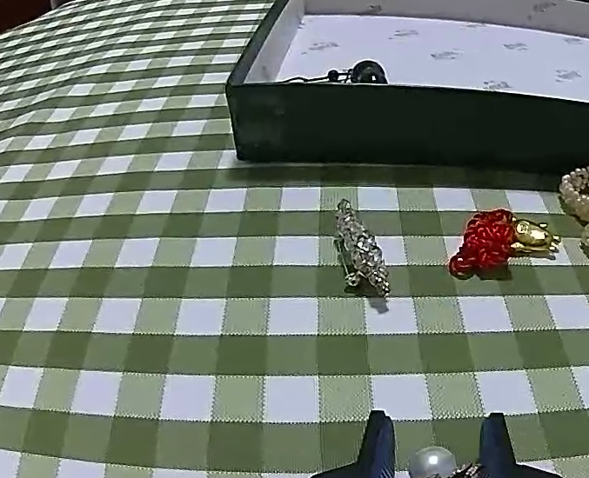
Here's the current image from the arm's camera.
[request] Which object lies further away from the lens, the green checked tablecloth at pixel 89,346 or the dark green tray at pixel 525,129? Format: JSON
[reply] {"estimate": "dark green tray"}
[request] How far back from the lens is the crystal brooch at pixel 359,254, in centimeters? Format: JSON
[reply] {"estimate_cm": 17.0}
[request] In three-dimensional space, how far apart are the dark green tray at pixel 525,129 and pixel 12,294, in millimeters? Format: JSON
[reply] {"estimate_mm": 202}
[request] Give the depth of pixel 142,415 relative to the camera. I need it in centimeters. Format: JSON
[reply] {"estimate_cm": 13.7}
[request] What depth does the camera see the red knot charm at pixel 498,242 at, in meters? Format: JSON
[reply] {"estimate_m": 0.163}
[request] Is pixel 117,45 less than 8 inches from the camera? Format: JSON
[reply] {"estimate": false}
